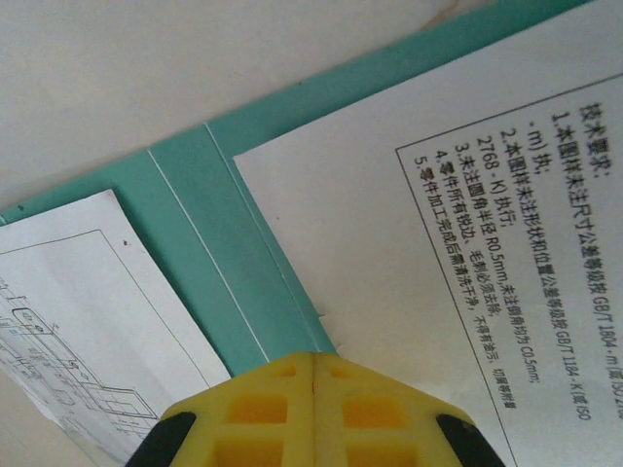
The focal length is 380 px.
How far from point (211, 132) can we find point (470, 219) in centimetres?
5.5

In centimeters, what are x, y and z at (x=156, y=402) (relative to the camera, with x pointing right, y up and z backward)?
(-6.7, -7.4, -16.6)

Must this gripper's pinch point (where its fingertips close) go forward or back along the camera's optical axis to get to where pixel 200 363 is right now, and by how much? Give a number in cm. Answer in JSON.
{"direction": "forward", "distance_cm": 4.0}

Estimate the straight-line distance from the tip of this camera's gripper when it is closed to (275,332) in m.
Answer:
0.02

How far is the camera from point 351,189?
0.248 feet

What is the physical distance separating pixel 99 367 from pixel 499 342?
165mm

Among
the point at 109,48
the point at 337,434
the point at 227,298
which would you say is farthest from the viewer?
the point at 227,298

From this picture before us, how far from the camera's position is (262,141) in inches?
3.05

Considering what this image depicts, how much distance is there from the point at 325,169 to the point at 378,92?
0.059ft

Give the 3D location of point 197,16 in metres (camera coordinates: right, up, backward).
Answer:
(-0.020, 0.038, -0.067)

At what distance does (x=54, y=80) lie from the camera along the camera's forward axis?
88mm

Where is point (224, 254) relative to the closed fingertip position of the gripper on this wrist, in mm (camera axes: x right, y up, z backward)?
(-24, 28, -6)

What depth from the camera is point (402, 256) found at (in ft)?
0.26

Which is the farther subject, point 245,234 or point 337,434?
point 245,234

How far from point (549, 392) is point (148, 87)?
0.11 m

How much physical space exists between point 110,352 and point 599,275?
0.548 ft

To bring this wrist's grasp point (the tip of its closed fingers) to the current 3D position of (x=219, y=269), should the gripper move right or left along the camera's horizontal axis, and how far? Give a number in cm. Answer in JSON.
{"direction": "left", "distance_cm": 2.6}

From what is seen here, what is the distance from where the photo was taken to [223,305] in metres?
0.11

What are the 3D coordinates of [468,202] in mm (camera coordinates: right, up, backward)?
(28, 5, -68)

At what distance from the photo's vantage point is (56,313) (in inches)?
6.20

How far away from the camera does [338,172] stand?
0.07 metres

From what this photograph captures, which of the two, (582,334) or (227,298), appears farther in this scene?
(227,298)

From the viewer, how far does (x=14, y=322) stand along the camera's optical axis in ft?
0.59

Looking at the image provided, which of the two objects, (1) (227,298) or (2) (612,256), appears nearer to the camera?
(2) (612,256)

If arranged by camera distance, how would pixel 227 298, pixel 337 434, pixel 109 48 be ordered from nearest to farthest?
1. pixel 337 434
2. pixel 109 48
3. pixel 227 298

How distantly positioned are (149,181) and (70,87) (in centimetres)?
2.7

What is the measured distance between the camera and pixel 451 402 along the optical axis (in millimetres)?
97
